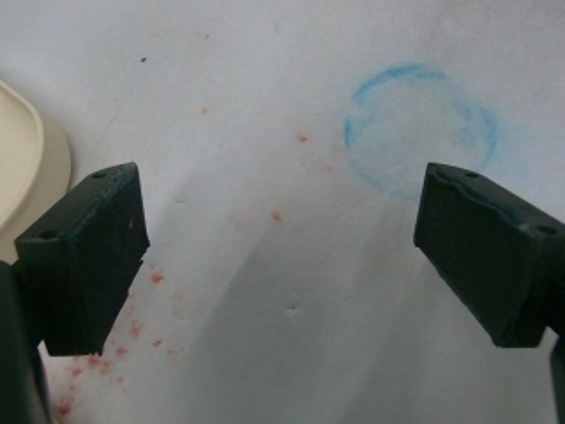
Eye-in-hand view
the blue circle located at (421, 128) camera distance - 4.9 inches
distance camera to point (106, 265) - 3.1 inches
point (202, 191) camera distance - 5.3 inches
